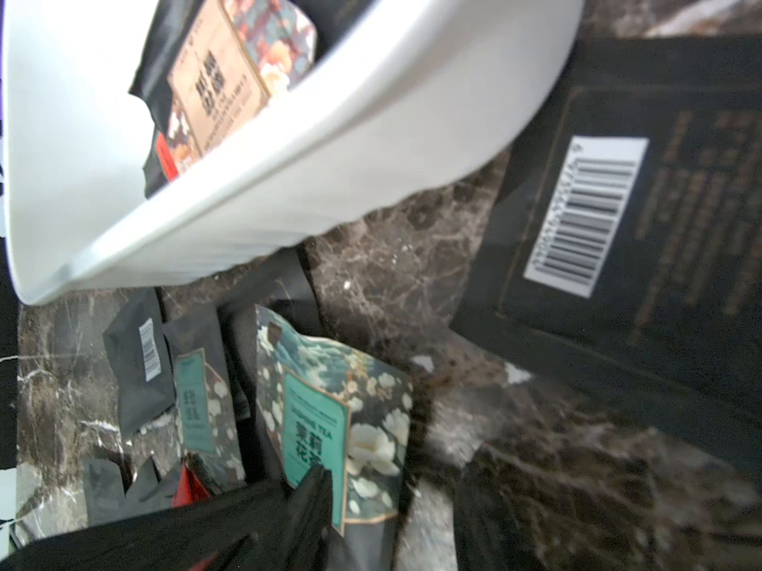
- Which side of the large black barcode sachet @ <678, 222>, left or right in the image, would need padding to protect it from a sideways knock against the jasmine sachet @ <323, 425>?
- Left
- Does nudging the jasmine sachet @ <323, 425> toward the left edge of the picture mean closing in on the large black barcode sachet @ <678, 222> sideways?
- No
- Under the convention that brightness falls off with distance from the lens in a depth image, which object shows up more brightly, the large black barcode sachet @ <678, 222> or the jasmine sachet @ <323, 425>?
- The large black barcode sachet
- Suppose a cable pulls the jasmine sachet @ <323, 425> and the large black barcode sachet @ <678, 222> toward the lens at the same speed. Does the large black barcode sachet @ <678, 222> arrive first?
- Yes
